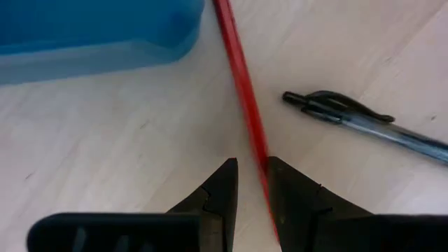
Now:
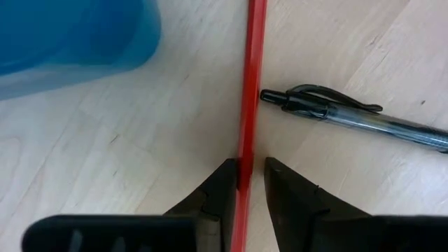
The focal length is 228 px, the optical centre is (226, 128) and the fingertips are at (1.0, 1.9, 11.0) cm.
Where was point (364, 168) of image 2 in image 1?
[373, 173]
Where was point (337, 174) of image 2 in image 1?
[347, 177]
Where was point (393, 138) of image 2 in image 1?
[404, 149]
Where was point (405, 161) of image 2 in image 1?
[414, 171]
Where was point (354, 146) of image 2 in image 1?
[366, 152]
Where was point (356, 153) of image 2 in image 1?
[367, 158]
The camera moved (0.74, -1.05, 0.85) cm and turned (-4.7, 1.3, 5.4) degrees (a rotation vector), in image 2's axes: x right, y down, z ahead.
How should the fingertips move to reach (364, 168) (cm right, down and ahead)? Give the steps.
Same point in image 1: (373, 173)
Lens distortion: small
Corrected for the turn = (373, 173) rotated by (4.7, -1.3, -5.4) degrees = (367, 140)
Parallax in y = 140 - 168 = -28 px
Pixels from centre = 140 - 128 = 12 px
Depth = (focal length * move down - pixels from centre * move ahead) / parallax = (228 * (-1.05) - 12 * 0.85) / (-28) = (-239.4 - 10.2) / (-28) = -249.6 / (-28) = 8.9 cm
Right of the camera = (x - centre x) * depth / focal length = (364 - 226) * 8.9 / 228 = 5.4 cm
Down from the camera = (y - centre y) * depth / focal length = (168 - 128) * 8.9 / 228 = 1.6 cm
From the fingertips = (right, down, depth) - fingertips = (5.4, 1.6, 8.9) - (1.0, 1.9, 11.0) = (4.4, -0.3, -2.1) cm
Between the fingers? maybe
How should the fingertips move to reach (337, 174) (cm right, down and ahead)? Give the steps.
Same point in image 1: (347, 177)
Lens distortion: small
Corrected for the turn = (347, 177) rotated by (4.7, -1.3, -5.4) degrees = (342, 146)
Parallax in y = 146 - 174 = -28 px
Pixels from centre = 146 - 128 = 18 px
Depth = (focal length * move down - pixels from centre * move ahead) / parallax = (228 * (-1.05) - 18 * 0.85) / (-28) = (-239.4 - 15.3) / (-28) = -254.7 / (-28) = 9.1 cm
Right of the camera = (x - centre x) * depth / focal length = (337 - 226) * 9.1 / 228 = 4.4 cm
Down from the camera = (y - centre y) * depth / focal length = (174 - 128) * 9.1 / 228 = 1.8 cm
From the fingertips = (right, down, depth) - fingertips = (4.4, 1.8, 9.1) - (1.0, 1.9, 11.0) = (3.4, -0.1, -1.9) cm
Between the fingers? maybe
